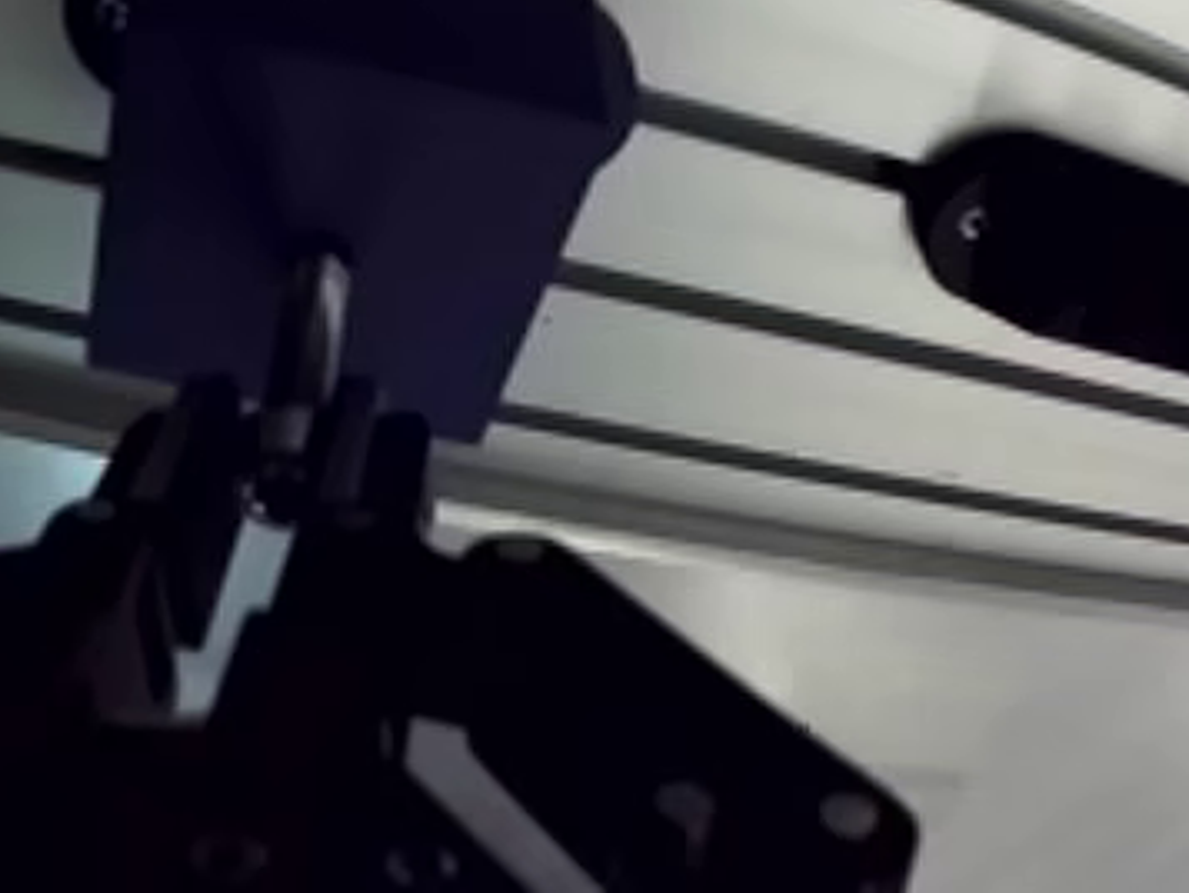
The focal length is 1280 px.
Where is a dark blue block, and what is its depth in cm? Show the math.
Pixel: (374, 81)
Endpoints: (118, 93), (584, 188)
Apparent size = sqrt((584 - 118)^2 + (188 - 93)^2) = 476 px
Real size: about 7.3 cm
Distance = focal length * real size / apparent size = 1280 * 7.3 / 476 = 19.6 cm
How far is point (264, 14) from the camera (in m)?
0.19
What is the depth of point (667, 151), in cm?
27.9
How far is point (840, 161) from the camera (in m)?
0.29
